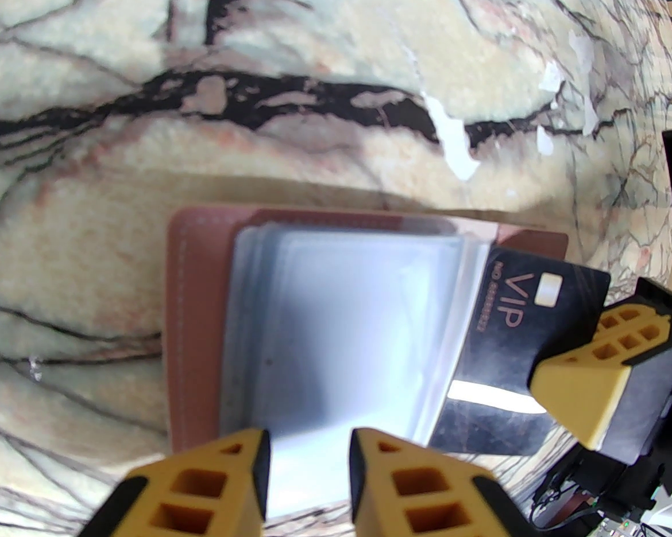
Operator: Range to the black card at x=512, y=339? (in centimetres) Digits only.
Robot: 12.4
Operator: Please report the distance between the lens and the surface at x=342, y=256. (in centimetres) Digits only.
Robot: 9.2
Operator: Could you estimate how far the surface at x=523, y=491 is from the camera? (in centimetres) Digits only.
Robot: 28.2
